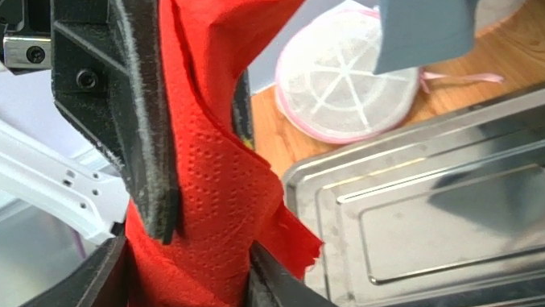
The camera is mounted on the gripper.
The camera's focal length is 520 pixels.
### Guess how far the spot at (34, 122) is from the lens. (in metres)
about 0.808 m

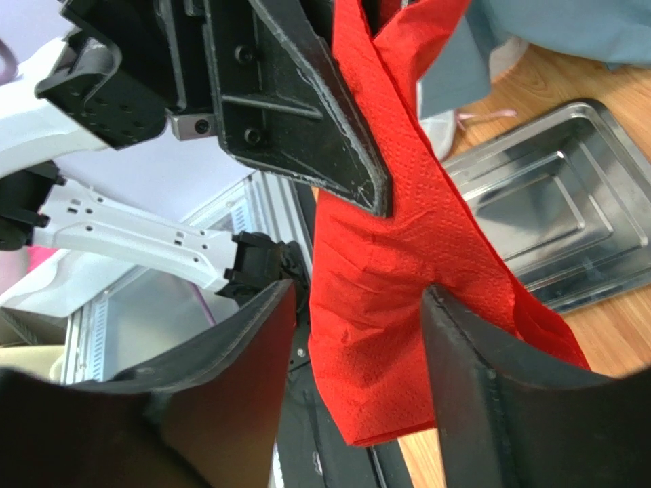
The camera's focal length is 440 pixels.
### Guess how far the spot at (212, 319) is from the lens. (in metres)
about 0.739 m

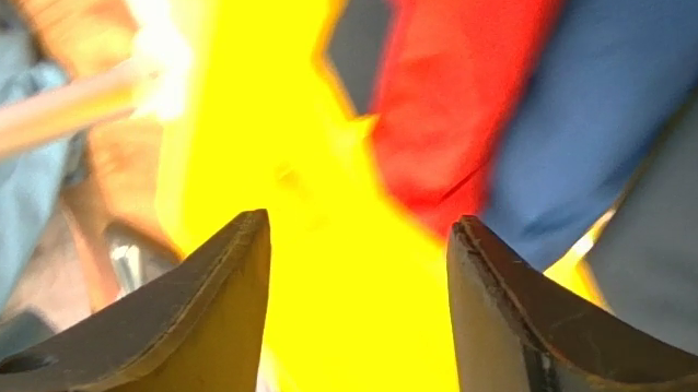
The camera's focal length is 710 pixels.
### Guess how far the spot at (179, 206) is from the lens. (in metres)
about 0.322 m

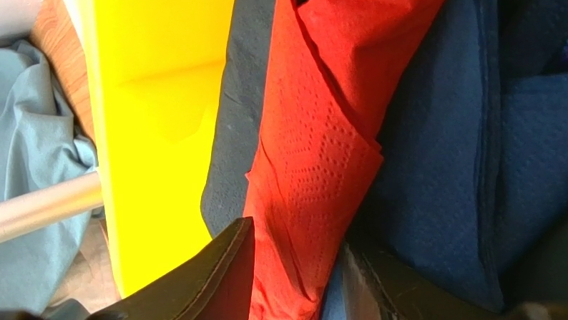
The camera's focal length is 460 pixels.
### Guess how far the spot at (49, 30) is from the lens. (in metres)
about 0.559 m

